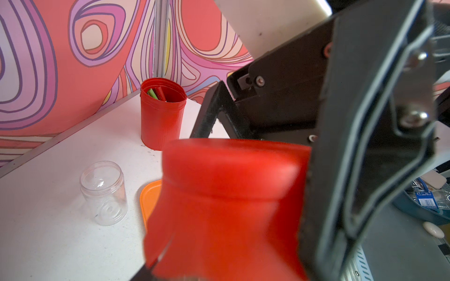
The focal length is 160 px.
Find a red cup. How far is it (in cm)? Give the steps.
Position in the image: (161, 114)
Endpoints: (141, 114), (182, 114)
Apparent span = 182 - 141 = 41 px
Actual span ≈ 9.8 cm
Distance from the camera = focal length × actual span / apparent span = 160 × 9.8 / 41 = 38.2 cm
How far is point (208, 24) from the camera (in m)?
0.562
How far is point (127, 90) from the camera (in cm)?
57.8
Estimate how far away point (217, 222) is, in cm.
4.7
